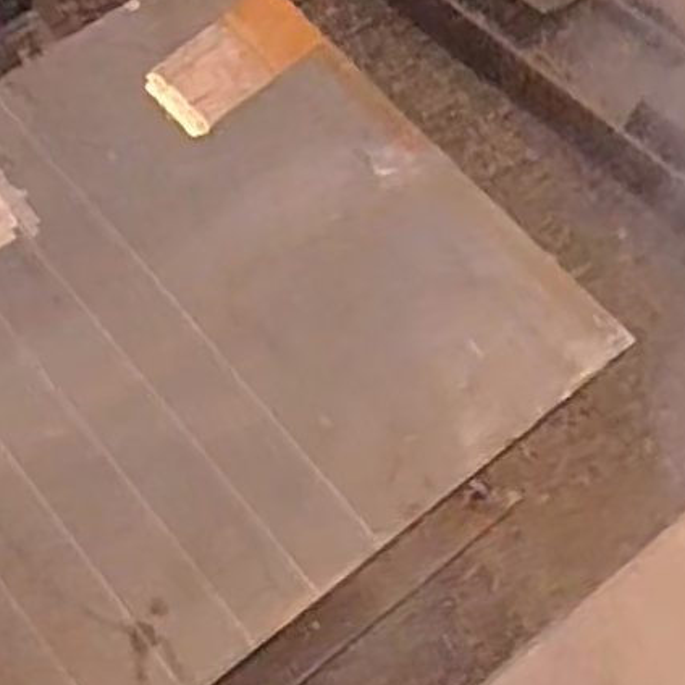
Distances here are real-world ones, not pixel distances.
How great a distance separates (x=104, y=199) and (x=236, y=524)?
271 millimetres

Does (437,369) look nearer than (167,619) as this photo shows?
No

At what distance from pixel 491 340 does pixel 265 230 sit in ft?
0.602

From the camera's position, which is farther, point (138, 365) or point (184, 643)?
point (138, 365)

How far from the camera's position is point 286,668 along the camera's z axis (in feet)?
3.304

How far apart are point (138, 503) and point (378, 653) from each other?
83.4 centimetres

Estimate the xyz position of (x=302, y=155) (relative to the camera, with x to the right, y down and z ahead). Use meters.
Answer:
(-0.029, -0.136, 0.842)

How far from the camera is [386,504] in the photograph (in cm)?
72.1

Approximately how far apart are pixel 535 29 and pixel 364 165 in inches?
43.55

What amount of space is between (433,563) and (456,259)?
0.355m

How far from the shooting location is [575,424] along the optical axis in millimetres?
1527

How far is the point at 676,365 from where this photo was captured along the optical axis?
1.658 m

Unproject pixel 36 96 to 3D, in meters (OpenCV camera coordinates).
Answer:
(-0.222, -0.179, 0.823)

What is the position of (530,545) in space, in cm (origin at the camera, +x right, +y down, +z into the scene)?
(24.2, 26.2, 149.6)

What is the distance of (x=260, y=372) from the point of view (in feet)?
2.547

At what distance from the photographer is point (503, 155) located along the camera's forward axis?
1.783m

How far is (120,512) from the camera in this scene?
28.21 inches

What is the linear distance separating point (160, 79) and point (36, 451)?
0.285 meters

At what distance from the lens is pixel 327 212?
2.763ft

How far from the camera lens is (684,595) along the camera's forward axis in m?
0.708
